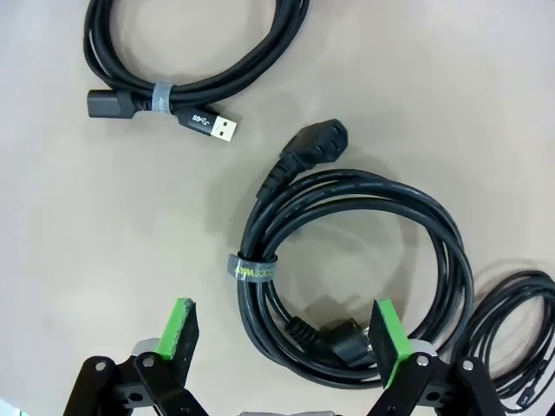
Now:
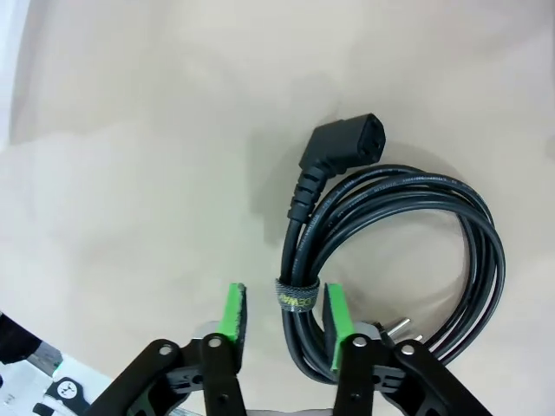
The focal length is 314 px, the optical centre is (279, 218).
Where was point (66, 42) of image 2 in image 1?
out of view
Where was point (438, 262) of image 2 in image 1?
[45, 254]
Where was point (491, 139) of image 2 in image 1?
[38, 151]
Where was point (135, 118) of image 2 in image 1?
out of view
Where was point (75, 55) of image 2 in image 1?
out of view
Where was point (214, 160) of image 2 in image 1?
out of view
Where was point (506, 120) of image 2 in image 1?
[44, 132]
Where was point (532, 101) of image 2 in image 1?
[59, 107]
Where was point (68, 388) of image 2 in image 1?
out of view
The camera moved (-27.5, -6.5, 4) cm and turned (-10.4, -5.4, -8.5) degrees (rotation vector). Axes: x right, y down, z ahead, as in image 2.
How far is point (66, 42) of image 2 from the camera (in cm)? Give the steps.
Same point in image 1: out of view, so can't triangulate
Depth by eye: about 15.4 cm
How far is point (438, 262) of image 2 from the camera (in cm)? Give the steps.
Same point in image 1: (45, 254)
Lens distortion: too large to triangulate
Depth by eye: about 18.3 cm
